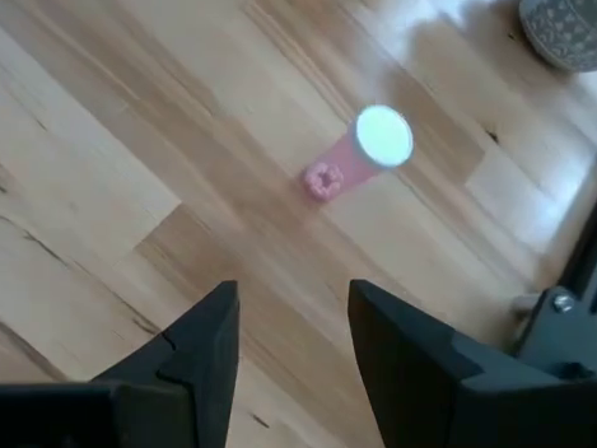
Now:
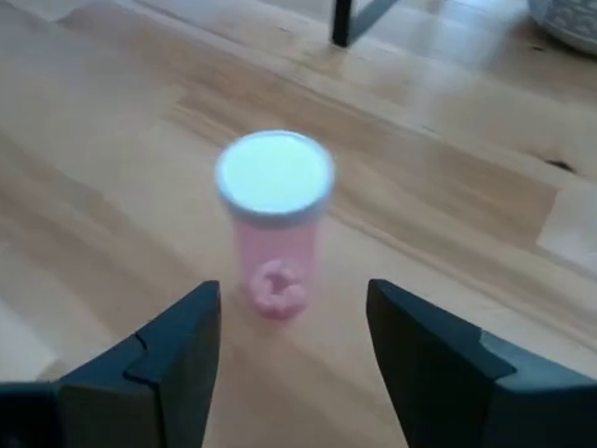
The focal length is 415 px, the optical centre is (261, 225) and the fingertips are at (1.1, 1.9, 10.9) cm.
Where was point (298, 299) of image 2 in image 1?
[335, 191]
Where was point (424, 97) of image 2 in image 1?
[431, 54]
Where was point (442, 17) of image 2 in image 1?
out of view
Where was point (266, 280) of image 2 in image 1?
[319, 177]
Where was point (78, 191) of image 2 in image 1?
[179, 68]
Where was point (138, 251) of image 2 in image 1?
[230, 134]
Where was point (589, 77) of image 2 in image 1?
[532, 72]
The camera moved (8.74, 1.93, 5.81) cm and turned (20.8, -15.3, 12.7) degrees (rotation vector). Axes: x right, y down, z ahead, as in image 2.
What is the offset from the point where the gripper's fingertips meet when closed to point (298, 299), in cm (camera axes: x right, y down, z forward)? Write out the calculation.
Match in image 1: (335, 191)
Lens distortion: small
Without the rotation = (335, 191) rotated by (-20.8, 15.3, -12.7) degrees = (470, 317)
Shift in x = 470 - 298 = 172 px
Pixels from centre = 470 - 261 = 209 px
Depth = (focal length × move right - pixels from centre × move ahead) / shift = (415 × 8.74 - 209 × 5.81) / 172 = (3627.1 - 1214.29) / 172 = 2412.81 / 172 = 14.0 cm
Right of the camera = (x - centre x) × depth / focal length = (298 - 261) × 14.0 / 415 = 1.2 cm
Down from the camera = (y - centre y) × depth / focal length = (299 - 225) × 14.0 / 415 = 2.5 cm
Offset = (right, down, depth) - fingertips = (1.2, 2.5, 14.0) - (1.1, 1.9, 10.9) = (0.1, 0.6, 3.1) cm
Between the fingers? no
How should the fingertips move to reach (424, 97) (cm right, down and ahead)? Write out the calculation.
Match in image 1: (431, 54)
Lens distortion: small
Without the rotation = (431, 54) rotated by (-20.8, 15.3, -12.7) degrees = (524, 155)
Shift in x = 524 - 424 = 100 px
Pixels from centre = 524 - 261 = 263 px
Depth = (focal length × move right - pixels from centre × move ahead) / shift = (415 × 8.74 - 263 × 5.81) / 100 = (3627.1 - 1528.03) / 100 = 2099.07 / 100 = 21.0 cm
Right of the camera = (x - centre x) × depth / focal length = (424 - 261) × 21.0 / 415 = 8.2 cm
Down from the camera = (y - centre y) × depth / focal length = (97 - 225) × 21.0 / 415 = -6.5 cm
Offset = (right, down, depth) - fingertips = (8.2, -6.5, 21.0) - (1.1, 1.9, 10.9) = (7.1, -8.4, 10.1) cm
Between the fingers? no
